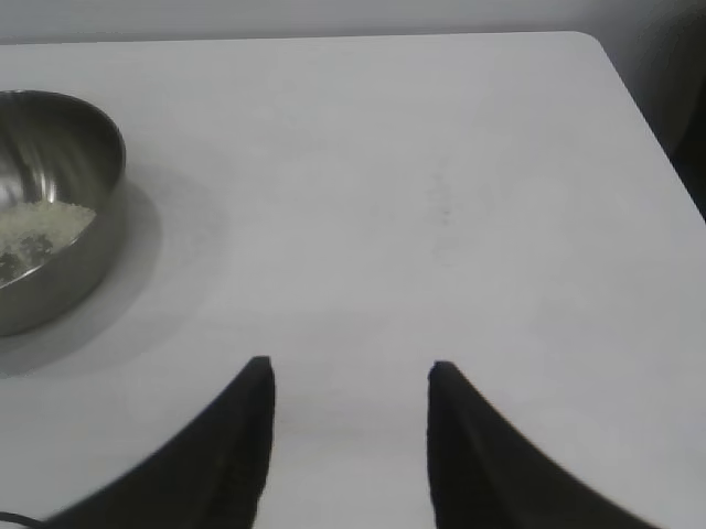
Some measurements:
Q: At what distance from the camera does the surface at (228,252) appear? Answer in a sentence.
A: From the viewpoint of this photo, the surface at (228,252) is 33 centimeters away.
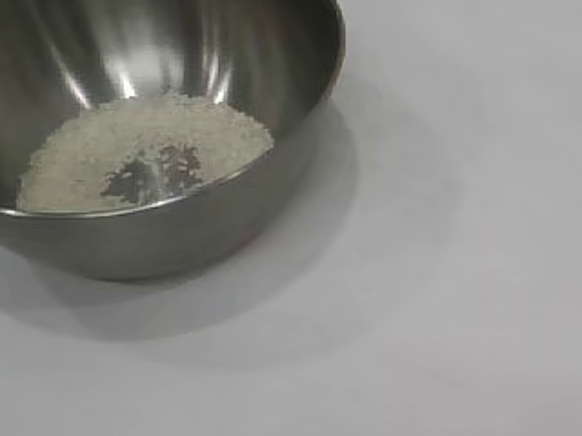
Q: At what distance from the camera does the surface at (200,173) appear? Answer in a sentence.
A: From the viewpoint of this photo, the surface at (200,173) is 37 centimeters away.
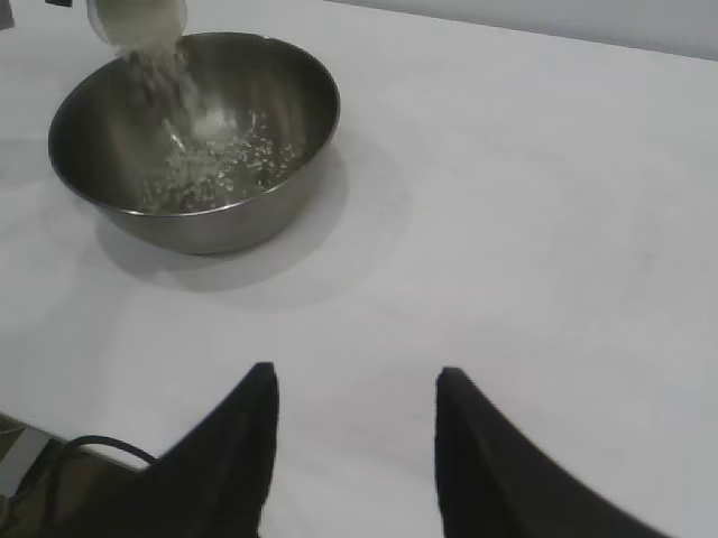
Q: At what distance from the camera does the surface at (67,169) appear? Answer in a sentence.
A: From the viewpoint of this photo, the surface at (67,169) is 30 centimeters away.
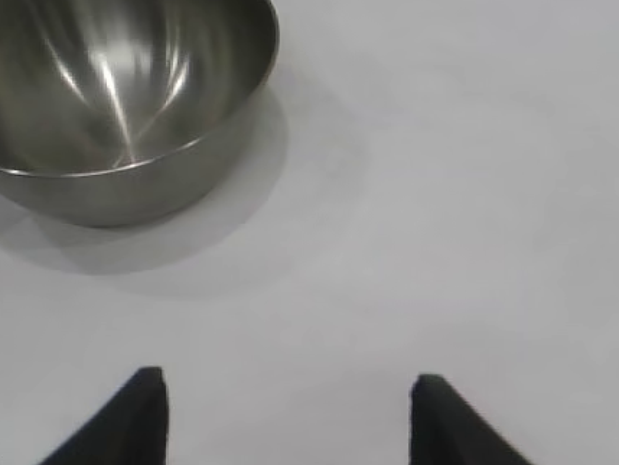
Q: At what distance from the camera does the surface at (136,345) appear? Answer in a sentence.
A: From the viewpoint of this photo, the surface at (136,345) is 29 centimeters away.
